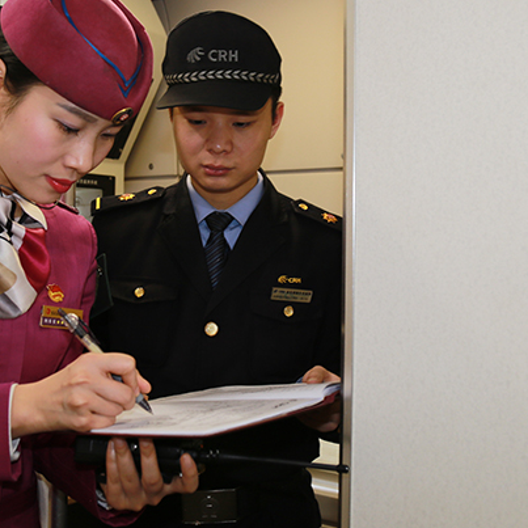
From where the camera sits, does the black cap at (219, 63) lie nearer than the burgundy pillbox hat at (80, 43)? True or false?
false
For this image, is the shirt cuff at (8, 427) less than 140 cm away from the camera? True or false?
true
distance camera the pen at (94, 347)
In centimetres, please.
about 98.6 cm
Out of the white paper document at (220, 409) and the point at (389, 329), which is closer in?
the white paper document at (220, 409)
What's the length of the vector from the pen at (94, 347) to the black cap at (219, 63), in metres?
about 0.462 m
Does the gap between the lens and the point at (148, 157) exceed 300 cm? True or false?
false
